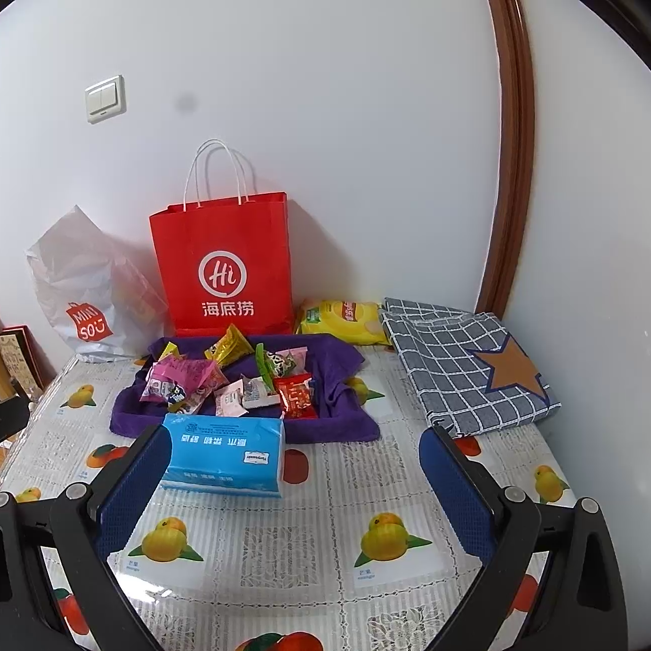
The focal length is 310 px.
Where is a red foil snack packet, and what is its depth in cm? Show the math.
Location: (293, 389)
Edge pixels: (280, 400), (311, 395)
Size in the image = √((311 - 280)² + (400 - 395)²) = 31 px
True size ≈ 4.3 cm
Distance from the camera = focal length · true size / size in the image = 310 · 4.3 / 31 = 43.0 cm
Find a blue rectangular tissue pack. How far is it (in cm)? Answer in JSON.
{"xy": [224, 455], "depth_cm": 31.4}
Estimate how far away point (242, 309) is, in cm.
53.1
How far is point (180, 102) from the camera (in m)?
0.402
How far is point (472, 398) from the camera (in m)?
0.409
